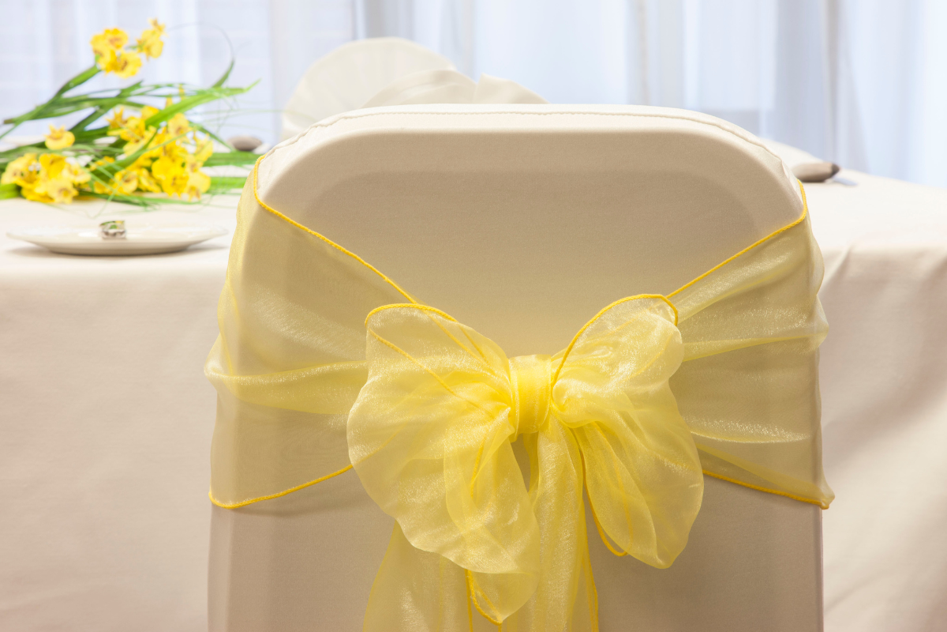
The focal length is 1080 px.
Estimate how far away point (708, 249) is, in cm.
62.5
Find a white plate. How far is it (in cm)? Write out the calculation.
Position in the image: (118, 246)
Edge pixels: (6, 235), (226, 233)
Size in the image = sqrt((226 - 6)^2 + (235 - 233)^2) = 220 px
True size ≈ 18.1 cm
Distance from the camera = focal length * true size / size in the image = 1080 * 18.1 / 220 = 88.9 cm
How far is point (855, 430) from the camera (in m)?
0.941
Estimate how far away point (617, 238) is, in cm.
62.0
